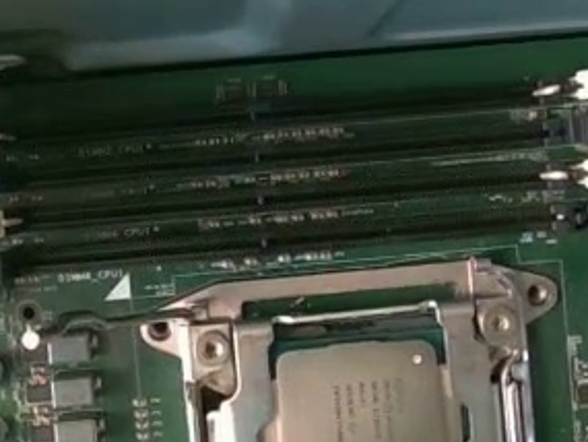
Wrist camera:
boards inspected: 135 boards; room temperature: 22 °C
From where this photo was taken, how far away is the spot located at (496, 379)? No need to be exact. Approx. 20 cm.
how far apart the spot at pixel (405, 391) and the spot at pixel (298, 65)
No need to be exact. Approx. 8 cm.
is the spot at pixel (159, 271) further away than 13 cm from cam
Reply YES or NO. YES.
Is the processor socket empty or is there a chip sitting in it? A chip is in it
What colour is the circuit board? The circuit board is green.
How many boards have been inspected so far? 135 boards
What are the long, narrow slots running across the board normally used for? Holding memory modules
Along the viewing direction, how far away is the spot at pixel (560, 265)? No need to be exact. Approx. 21 cm.
